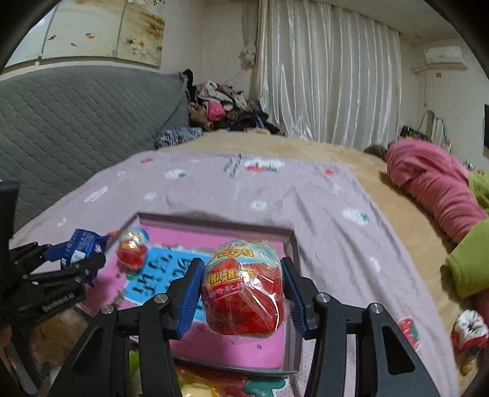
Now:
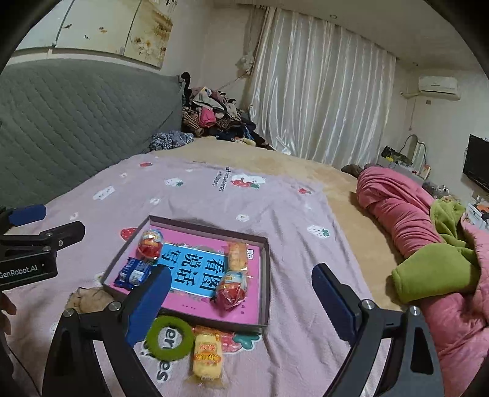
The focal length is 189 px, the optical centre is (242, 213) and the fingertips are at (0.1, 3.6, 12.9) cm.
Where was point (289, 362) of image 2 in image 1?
out of view
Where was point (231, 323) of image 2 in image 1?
[240, 370]
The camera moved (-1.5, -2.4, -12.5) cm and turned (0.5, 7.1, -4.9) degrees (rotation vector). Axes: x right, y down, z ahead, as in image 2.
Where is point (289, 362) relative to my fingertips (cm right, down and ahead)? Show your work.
Match in image 1: out of view, so can't triangulate
Depth ~ 21.3 cm
Right of the camera ~ 7.1 cm
Down from the camera ~ 22.6 cm
From the fingertips = (right, down, depth) - fingertips = (7.1, 22.6, 21.3) - (0.1, 3.6, 12.9) = (7.0, 19.0, 8.4) cm
If I closed now, would that point be between the fingertips? no
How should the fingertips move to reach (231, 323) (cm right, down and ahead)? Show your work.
Match in image 1: (240, 370)
Lens distortion: too large to triangulate
Depth ~ 25.1 cm
Right of the camera ~ -1.7 cm
Down from the camera ~ 16.8 cm
From the fingertips = (right, down, depth) - fingertips = (-1.7, 16.8, 25.1) - (0.1, 3.6, 12.9) = (-1.8, 13.2, 12.2) cm
If I closed now, would that point be between the fingertips? no
